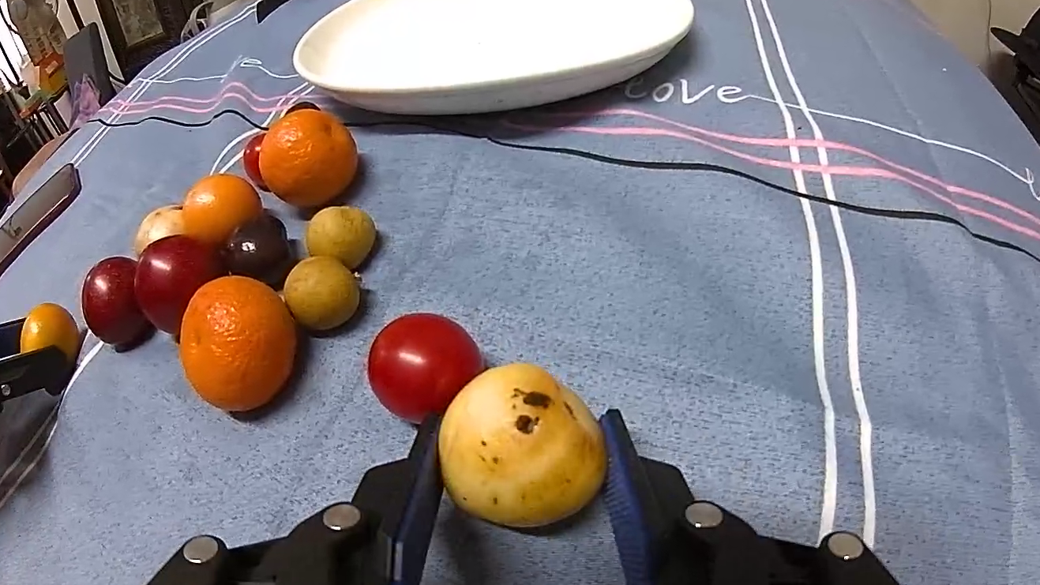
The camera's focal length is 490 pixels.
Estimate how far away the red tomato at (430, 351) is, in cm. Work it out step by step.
Real span: about 3.1 cm
Opposite edges: (380, 403), (458, 323)
Span in the image = sqrt((458 - 380)^2 + (403 - 323)^2) = 112 px
Distance from the camera = focal length * real span / span in the image = 490 * 3.1 / 112 = 13.6 cm
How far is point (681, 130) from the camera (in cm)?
20.3
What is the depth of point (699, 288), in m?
0.152
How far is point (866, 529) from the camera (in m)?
0.096
